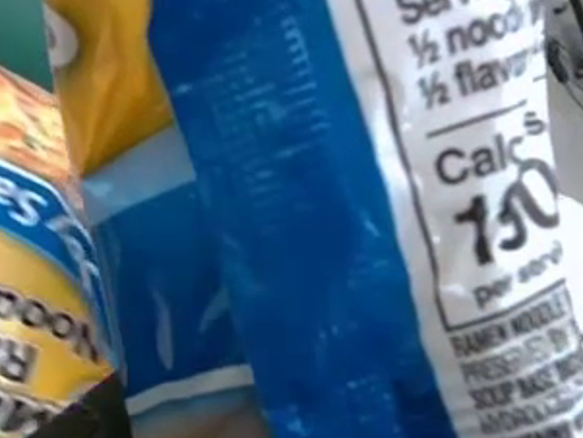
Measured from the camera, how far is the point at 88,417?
2.65 inches

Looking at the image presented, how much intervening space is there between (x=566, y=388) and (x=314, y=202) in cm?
2.5

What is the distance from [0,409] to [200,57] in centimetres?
10.2

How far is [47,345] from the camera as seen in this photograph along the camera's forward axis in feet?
0.438

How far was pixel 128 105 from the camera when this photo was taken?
0.060 m

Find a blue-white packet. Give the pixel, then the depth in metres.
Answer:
(417,218), 0.052 metres

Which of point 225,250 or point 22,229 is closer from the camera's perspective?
point 225,250

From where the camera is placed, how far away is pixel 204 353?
6.1cm

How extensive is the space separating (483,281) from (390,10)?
0.023m

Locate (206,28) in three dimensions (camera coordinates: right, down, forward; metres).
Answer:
(-0.008, -0.017, 0.056)

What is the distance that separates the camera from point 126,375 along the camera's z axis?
0.064 m

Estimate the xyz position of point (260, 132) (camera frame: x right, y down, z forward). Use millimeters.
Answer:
(-3, -8, 56)

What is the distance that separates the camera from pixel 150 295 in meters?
0.062

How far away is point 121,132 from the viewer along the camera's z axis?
61 millimetres

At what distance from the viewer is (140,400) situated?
0.064 metres

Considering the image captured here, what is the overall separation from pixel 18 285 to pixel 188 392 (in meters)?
0.086

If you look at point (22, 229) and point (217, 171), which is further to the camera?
point (22, 229)
